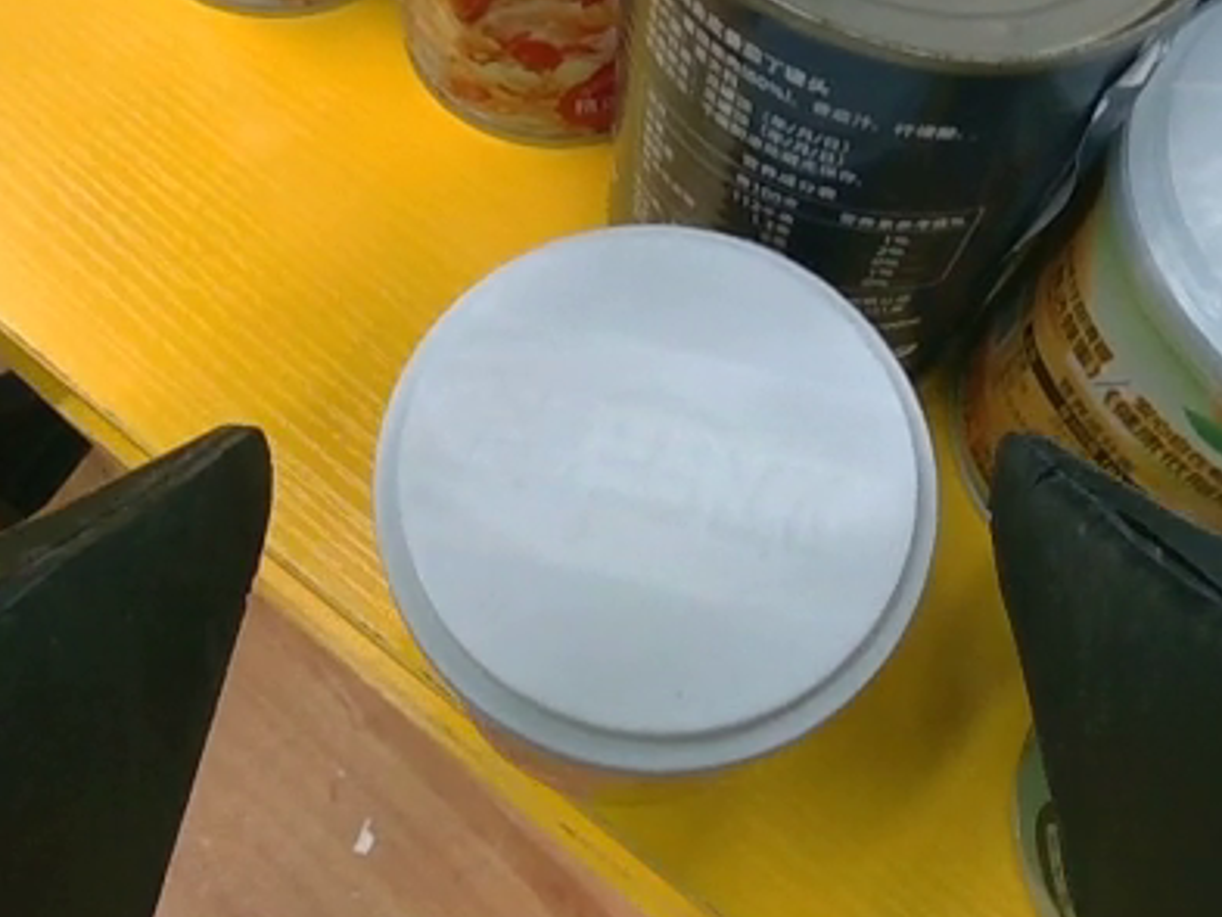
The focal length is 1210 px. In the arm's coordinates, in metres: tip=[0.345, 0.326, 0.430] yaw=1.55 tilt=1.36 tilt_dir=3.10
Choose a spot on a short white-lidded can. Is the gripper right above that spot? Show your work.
Short white-lidded can: at (657, 464)
Where the gripper would land: (626, 461)
Gap right in the picture ≈ 0.002 m
Gap up in the picture ≈ -0.008 m
Picture right, in the arm's axes = (cos(yaw), sin(yaw)) = (cos(1.55), sin(1.55)) = (0.021, 1.000)
Picture up, in the arm's axes = (-sin(yaw), cos(yaw)) = (-1.000, 0.021)
Move = gap right × picture right + gap up × picture up = 0.002 × (0.021, 1.000) + (-0.008) × (-1.000, 0.021) = (0.008, 0.002) m
Target = tip + move = (0.345, 0.326) + (0.008, 0.002) = (0.353, 0.328) m
Distance to move = √(0.008² + 0.002²) = 0.008 m
Lined up (within 0.02 m)? 0.008 < 0.02, so yes
